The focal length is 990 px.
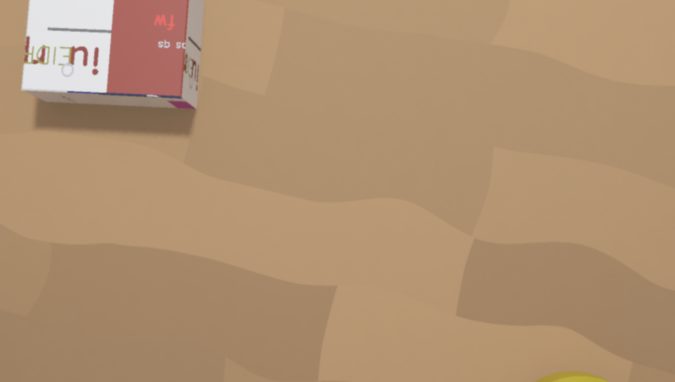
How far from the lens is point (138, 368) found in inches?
21.64

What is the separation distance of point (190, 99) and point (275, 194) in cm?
7.0

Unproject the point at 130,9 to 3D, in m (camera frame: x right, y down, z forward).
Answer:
(-0.110, -0.097, 0.528)

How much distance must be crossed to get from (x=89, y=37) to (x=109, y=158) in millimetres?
71

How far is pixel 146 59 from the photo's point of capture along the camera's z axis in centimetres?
52.5

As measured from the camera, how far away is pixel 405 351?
0.54 metres

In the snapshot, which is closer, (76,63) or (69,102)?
(76,63)

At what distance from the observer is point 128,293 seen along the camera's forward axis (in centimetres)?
55.4

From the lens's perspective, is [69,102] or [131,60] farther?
[69,102]

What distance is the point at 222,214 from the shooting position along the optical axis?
21.78 inches

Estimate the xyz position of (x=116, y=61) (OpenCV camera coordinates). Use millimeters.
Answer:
(-117, -69, 526)

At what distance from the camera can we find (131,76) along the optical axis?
0.53m

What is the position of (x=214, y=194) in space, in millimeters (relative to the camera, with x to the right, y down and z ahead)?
(-69, 2, 555)

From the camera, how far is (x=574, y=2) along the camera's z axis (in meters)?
0.55

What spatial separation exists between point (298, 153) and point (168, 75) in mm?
84

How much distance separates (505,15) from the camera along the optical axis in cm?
55.0

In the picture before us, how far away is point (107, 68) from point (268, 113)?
9.1 cm

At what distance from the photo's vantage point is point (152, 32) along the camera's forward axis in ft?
1.73

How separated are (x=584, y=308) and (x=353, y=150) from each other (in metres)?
0.15

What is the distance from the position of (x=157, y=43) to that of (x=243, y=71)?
0.181 ft
